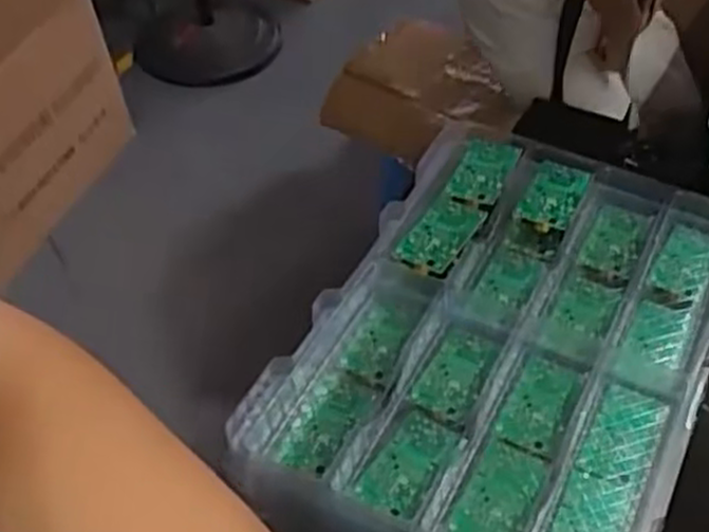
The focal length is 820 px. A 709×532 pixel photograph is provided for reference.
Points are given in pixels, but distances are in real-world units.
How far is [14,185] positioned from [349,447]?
58.36 inches

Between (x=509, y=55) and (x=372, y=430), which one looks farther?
(x=509, y=55)

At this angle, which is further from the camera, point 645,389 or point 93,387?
point 645,389

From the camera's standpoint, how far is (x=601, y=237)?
2.826ft

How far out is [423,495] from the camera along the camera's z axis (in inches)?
26.98

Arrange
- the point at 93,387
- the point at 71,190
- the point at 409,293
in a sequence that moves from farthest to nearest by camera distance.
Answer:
the point at 71,190, the point at 409,293, the point at 93,387

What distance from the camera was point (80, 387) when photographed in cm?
37.5

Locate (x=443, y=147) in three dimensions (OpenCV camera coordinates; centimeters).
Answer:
(10.1, -13.1, 91.9)

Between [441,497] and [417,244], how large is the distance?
26.3 cm

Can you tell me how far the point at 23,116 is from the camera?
6.090 ft

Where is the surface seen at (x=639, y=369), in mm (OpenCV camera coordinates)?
(272, 99, 755)

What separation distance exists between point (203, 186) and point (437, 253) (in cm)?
213.5

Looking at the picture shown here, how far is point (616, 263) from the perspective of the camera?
0.839 metres

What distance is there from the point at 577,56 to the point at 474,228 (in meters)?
0.486

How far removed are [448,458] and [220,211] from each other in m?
2.288

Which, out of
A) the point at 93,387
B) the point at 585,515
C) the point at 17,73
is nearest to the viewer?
the point at 93,387

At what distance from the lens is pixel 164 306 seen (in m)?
2.753

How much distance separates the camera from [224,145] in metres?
2.746

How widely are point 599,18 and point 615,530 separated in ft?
2.384

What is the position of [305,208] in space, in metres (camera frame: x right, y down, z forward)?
(-0.148, -0.180, 2.702)

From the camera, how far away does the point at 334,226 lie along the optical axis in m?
2.674

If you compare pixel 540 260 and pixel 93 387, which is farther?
pixel 540 260

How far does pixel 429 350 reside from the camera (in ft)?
2.546
